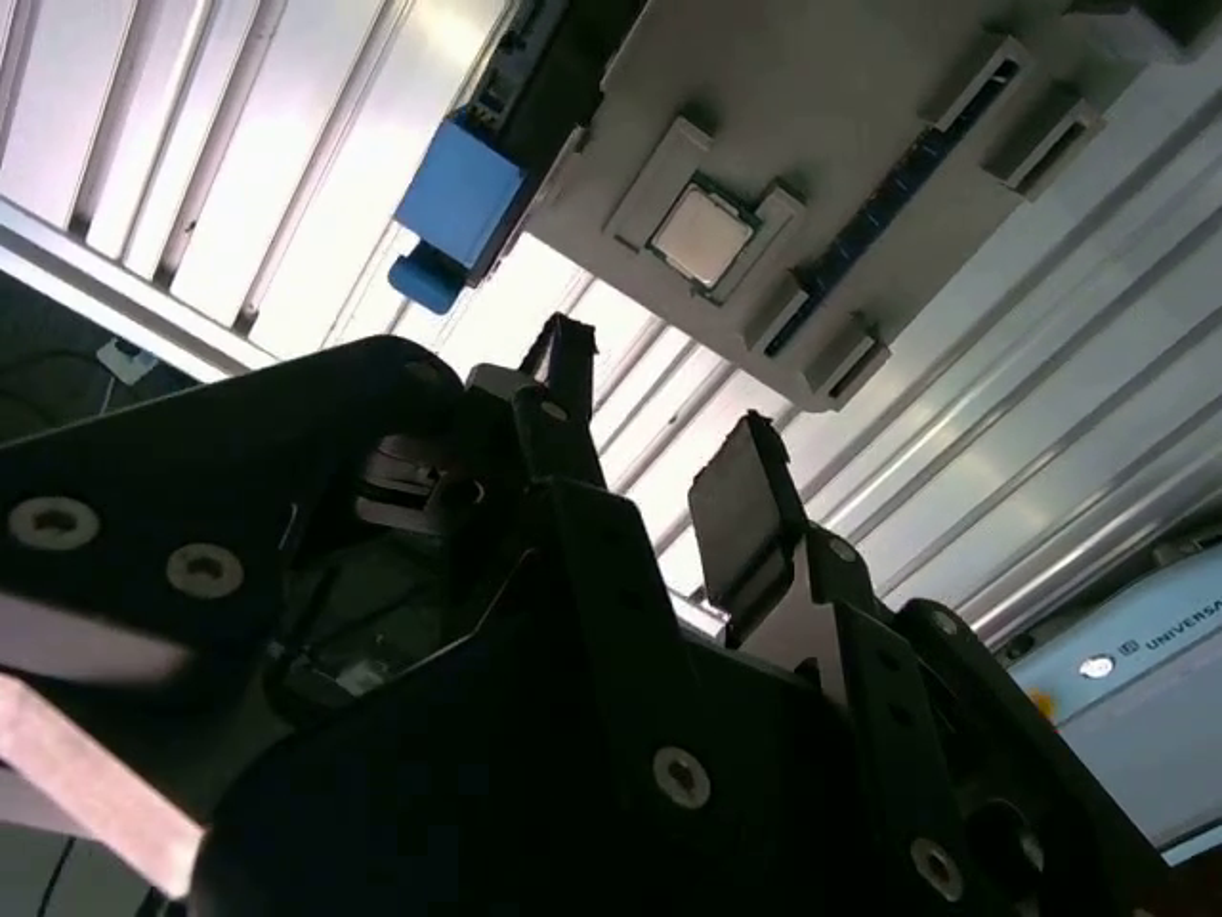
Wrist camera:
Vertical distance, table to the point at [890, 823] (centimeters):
29.0
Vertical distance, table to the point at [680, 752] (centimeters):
28.9
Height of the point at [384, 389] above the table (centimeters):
24.4
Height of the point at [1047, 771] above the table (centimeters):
27.0
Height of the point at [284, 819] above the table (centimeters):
30.1
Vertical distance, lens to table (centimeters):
33.2
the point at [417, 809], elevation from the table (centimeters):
29.7
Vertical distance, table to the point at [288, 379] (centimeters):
25.0
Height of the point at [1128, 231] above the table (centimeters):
0.0
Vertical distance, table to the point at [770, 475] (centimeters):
21.9
